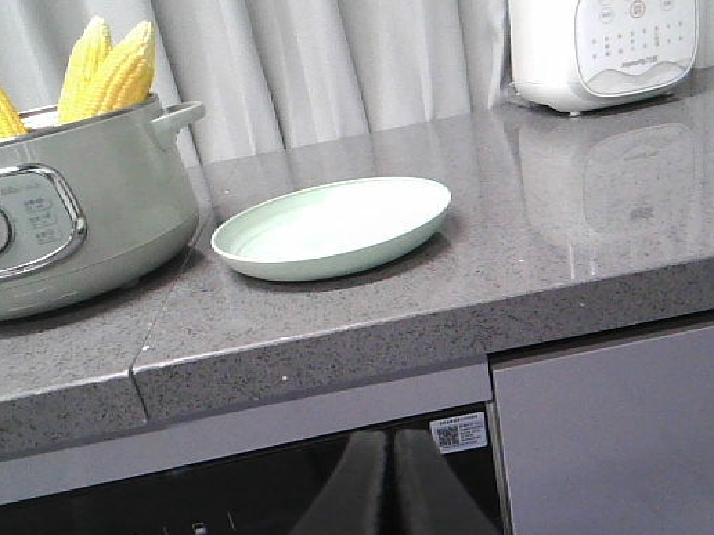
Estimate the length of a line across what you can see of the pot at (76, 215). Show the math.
Real span: about 12.8 cm
Edge pixels: (65, 124), (86, 297)
Span in pixels = sqrt((86 - 65)^2 + (297 - 124)^2) = 174 px
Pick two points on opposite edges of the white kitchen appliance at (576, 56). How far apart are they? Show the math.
Real span: about 22.5 cm
Edge pixels: (512, 56), (693, 56)
Span in pixels = 693 - 512 = 181 px
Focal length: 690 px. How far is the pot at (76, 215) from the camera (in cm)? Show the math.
Distance from the camera = focal length * real span / span in pixels = 690 * 12.8 / 174 = 50.8 cm
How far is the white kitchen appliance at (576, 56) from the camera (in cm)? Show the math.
Distance from the camera = focal length * real span / span in pixels = 690 * 22.5 / 181 = 85.8 cm
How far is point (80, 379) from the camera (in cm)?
43.7
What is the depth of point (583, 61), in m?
0.807
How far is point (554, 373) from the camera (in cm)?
48.4
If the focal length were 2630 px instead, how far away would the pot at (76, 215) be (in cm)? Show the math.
Distance from the camera = focal length * real span / span in pixels = 2630 * 12.8 / 174 = 193.5 cm
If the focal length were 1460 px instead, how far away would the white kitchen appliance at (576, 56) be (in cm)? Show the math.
Distance from the camera = focal length * real span / span in pixels = 1460 * 22.5 / 181 = 181.5 cm
